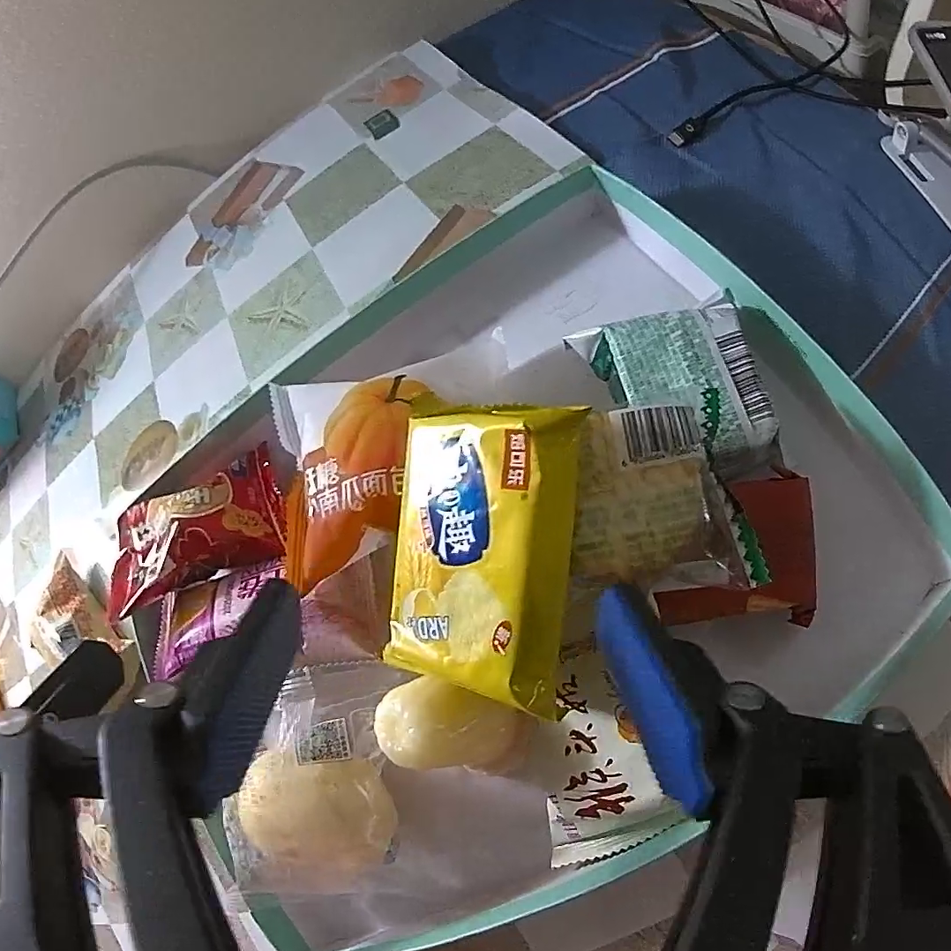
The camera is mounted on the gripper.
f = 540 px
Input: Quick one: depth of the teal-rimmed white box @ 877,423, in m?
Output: 0.141 m.
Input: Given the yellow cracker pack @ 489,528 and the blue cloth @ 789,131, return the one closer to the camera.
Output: The yellow cracker pack.
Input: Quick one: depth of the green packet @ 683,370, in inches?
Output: 6.7 in.
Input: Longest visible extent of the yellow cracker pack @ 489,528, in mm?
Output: 76 mm.
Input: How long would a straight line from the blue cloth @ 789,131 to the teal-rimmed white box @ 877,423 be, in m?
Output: 0.193 m.
